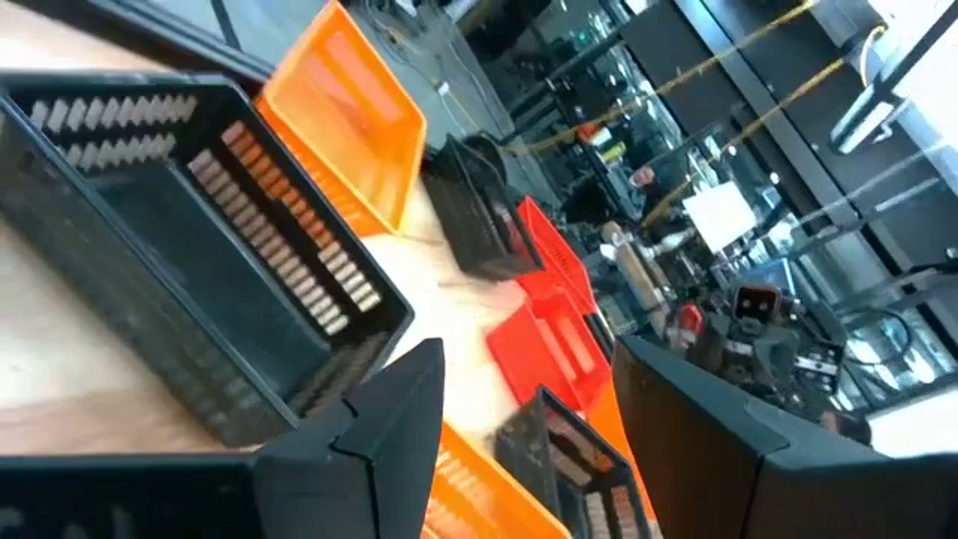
Suppose you stand behind the camera facing the same way. Which shoulder, right or left, is the black basket seen at (160, 199) farther from?
=> right
If x were measured leftward from the right edge, which of the black basket seen at (160, 199) and the image centre would have the higher x, the object or the centre?
=> the object
